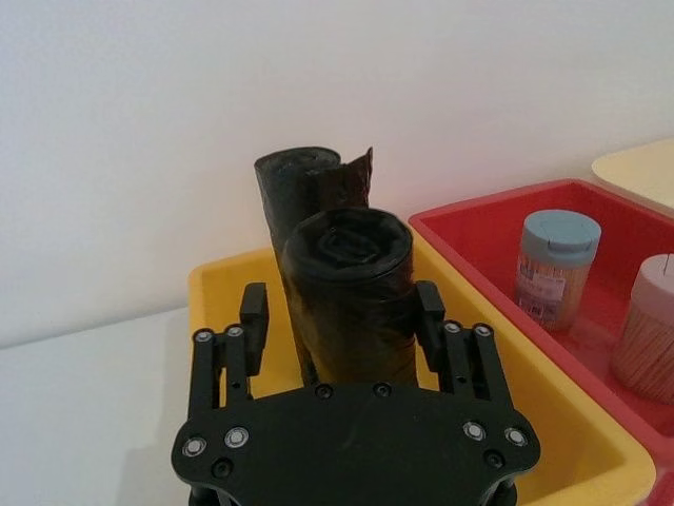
> Who's farther from the camera here, point column 133, row 323 or point column 78, row 45?
point column 133, row 323
> Any idea how far point column 133, row 323 is from point column 145, row 112? Use cm. Number only.
20.8
> Depth reading at point column 508, row 101? Use cm. Number only.
42.5
> Which one is less deep in the scene, point column 487, row 82 or point column 234, row 33?
point column 234, row 33
> What is the true 3D distance from point column 234, row 33 to point column 487, row 82? Use cm. Number only.
24.4
> Point column 56, row 367 — depth? Use cm. Number only.
37.6
